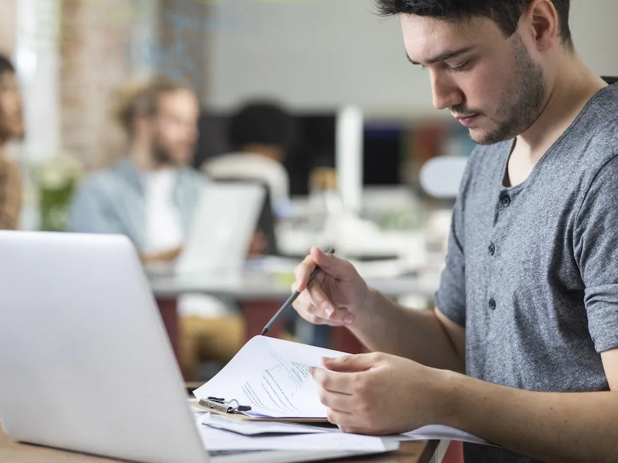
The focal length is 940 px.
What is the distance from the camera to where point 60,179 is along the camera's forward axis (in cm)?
442

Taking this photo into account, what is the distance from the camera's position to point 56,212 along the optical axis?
14.2 ft

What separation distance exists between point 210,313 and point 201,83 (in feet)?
5.51

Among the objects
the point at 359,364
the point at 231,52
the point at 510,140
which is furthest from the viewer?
the point at 231,52

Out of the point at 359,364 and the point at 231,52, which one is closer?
the point at 359,364

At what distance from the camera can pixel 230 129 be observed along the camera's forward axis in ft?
16.8

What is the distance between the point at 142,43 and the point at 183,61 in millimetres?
313

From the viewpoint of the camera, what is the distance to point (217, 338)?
3.69 metres

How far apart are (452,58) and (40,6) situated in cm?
362

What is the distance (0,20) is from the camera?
4.15 m

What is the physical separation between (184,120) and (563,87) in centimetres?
319

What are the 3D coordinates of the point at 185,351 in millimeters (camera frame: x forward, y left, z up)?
(3730, 485, -469)

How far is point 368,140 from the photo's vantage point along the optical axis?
5.30m

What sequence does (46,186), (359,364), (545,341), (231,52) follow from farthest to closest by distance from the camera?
(231,52)
(46,186)
(545,341)
(359,364)

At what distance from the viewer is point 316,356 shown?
3.40 ft

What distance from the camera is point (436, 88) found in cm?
113

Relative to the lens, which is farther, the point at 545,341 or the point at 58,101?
the point at 58,101

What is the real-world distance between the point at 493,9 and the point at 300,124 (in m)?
4.20

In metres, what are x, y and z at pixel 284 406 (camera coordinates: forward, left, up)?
(1.02, 0.03, -0.19)

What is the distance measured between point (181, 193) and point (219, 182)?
41cm

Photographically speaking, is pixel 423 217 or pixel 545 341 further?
pixel 423 217

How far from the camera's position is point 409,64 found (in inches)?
198

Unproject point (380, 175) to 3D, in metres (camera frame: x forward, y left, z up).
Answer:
(5.35, -0.41, 0.32)
